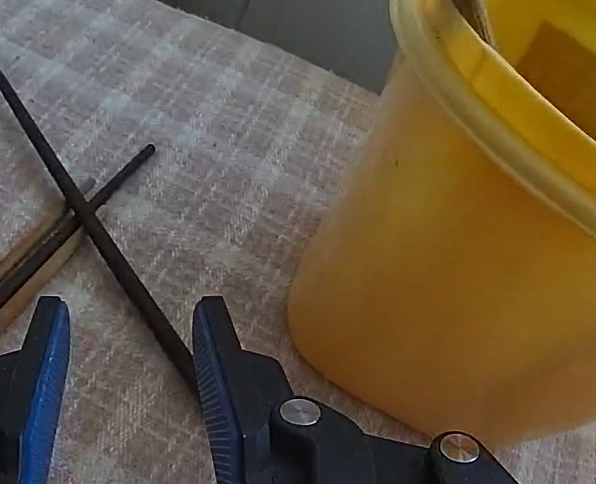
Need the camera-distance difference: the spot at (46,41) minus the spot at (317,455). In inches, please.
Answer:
6.3 inches
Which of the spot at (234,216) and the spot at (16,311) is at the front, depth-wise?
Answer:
The spot at (16,311)
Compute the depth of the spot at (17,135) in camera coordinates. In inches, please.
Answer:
8.0 inches
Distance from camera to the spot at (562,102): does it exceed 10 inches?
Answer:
Nope
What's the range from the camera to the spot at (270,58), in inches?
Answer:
11.0 inches
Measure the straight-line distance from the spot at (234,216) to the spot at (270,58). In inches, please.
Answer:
4.2 inches
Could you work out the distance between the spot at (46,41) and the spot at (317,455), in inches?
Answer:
9.7 inches
